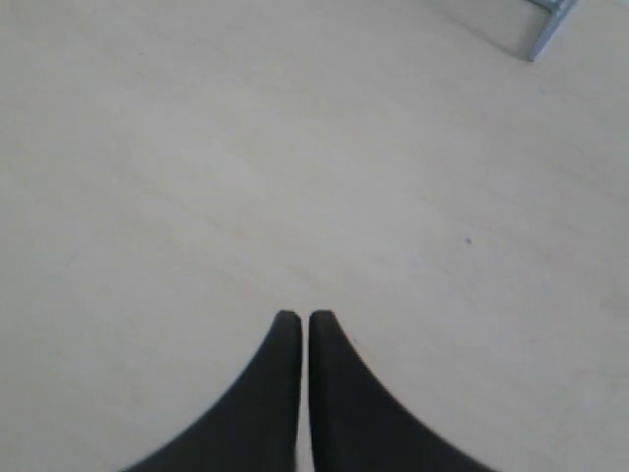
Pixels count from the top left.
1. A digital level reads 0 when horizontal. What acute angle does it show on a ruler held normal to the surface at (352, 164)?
90°
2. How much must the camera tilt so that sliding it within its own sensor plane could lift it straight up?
65°
